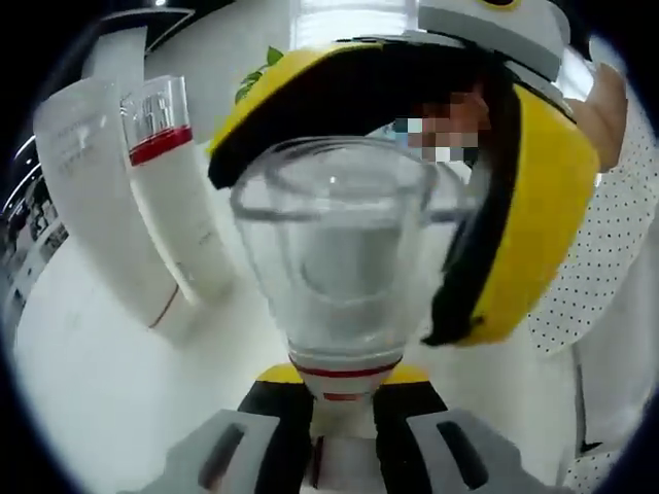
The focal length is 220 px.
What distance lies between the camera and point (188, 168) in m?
0.099

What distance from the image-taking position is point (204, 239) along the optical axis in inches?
5.00

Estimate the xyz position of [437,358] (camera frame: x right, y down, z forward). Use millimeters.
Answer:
(63, 63, 120)

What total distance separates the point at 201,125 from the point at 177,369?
9.200 feet

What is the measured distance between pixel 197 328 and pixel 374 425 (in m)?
0.135

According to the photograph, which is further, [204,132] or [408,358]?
[204,132]

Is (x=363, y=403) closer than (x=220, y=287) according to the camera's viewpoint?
Yes

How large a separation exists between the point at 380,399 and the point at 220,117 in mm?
2695

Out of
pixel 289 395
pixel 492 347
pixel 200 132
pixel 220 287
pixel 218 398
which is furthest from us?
pixel 200 132

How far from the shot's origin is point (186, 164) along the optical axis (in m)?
0.096

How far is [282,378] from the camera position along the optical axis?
0.087 m

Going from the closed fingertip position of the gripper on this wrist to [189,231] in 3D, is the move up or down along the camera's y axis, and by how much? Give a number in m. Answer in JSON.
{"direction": "up", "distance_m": 0.069}

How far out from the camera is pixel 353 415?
0.095 meters

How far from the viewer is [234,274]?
0.172m

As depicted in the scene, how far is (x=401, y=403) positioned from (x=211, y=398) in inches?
4.24

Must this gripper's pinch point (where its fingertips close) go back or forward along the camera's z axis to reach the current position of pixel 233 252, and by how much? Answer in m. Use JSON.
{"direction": "forward", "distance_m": 0.067}

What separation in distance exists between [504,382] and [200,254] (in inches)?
8.96

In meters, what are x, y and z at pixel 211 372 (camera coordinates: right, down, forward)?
(-0.081, 0.071, 0.108)

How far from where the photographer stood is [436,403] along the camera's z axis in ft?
0.205

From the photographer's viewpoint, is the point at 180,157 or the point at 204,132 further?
the point at 204,132

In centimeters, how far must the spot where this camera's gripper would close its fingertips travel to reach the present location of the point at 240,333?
6.5

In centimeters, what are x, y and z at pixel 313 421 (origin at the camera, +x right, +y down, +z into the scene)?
(-1.4, 8.6, 9.2)

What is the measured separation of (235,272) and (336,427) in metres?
0.144

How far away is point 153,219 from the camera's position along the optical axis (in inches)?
3.69

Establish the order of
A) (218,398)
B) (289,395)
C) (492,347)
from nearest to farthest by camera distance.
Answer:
1. (289,395)
2. (218,398)
3. (492,347)

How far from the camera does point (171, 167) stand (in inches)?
3.40

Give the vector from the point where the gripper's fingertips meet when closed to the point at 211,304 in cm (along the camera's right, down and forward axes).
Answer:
(-9.7, -1.6, 2.3)
